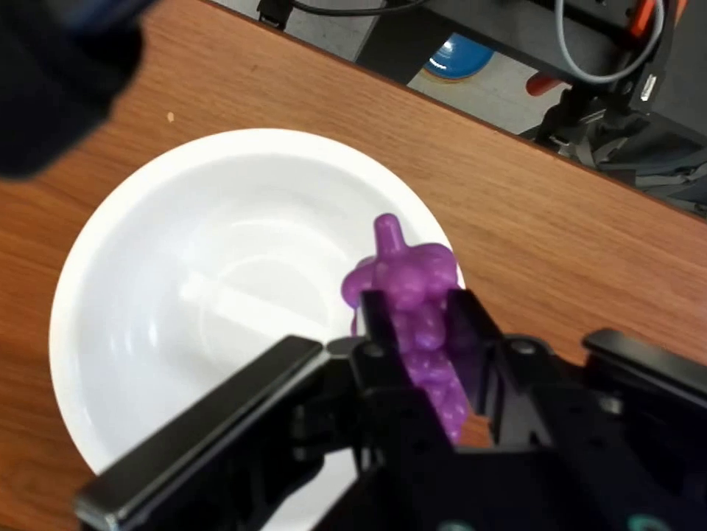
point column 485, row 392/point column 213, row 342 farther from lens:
point column 213, row 342
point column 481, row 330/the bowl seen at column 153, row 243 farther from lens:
bowl seen at column 153, row 243
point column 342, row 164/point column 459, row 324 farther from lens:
point column 342, row 164
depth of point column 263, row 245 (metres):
0.324
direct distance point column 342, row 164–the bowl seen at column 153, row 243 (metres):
0.112
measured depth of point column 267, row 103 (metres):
0.330
